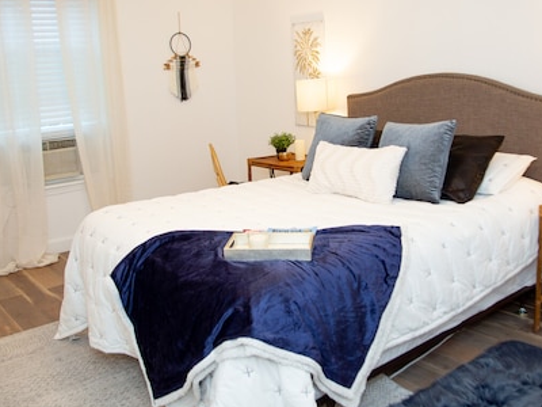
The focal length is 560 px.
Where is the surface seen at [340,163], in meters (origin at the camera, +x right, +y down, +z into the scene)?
(0.42, -0.24, 3.32)

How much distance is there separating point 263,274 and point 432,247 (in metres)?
0.87

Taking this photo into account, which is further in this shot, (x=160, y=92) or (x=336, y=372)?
(x=160, y=92)

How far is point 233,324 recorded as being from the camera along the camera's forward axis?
1942 mm

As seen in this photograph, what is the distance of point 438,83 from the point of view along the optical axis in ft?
12.0

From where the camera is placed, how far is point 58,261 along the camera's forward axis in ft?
14.7

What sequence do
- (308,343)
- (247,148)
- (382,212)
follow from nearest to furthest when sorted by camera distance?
1. (308,343)
2. (382,212)
3. (247,148)

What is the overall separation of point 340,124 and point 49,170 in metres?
2.47

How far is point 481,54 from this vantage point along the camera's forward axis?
3458mm

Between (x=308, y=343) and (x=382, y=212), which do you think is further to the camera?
(x=382, y=212)

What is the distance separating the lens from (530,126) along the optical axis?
325 centimetres

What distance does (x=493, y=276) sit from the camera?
9.22ft

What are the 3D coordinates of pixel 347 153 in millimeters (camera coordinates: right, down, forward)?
(461, -299, 3341)

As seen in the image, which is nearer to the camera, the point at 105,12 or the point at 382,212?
the point at 382,212

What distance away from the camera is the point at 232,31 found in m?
5.43

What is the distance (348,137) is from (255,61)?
79.6 inches

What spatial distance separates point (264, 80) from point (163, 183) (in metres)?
1.35

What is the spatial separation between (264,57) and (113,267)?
3100 millimetres

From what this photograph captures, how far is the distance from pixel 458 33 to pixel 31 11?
3.17 meters

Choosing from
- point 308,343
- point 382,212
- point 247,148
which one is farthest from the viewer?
point 247,148

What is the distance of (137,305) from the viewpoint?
93.0 inches

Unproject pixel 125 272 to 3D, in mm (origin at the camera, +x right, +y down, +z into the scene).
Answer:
(-627, 292, 2441)

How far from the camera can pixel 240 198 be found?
3.33 metres
